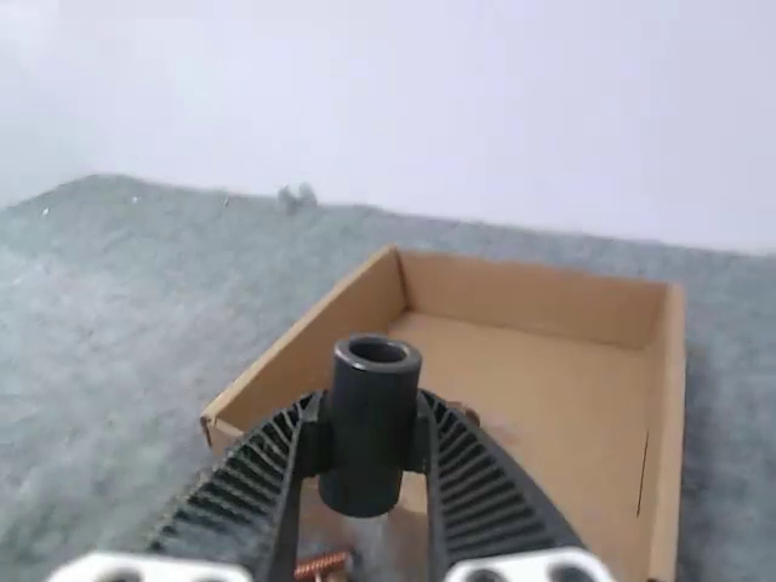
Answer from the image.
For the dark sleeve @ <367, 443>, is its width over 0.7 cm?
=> yep
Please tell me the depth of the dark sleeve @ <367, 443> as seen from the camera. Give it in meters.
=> 0.112
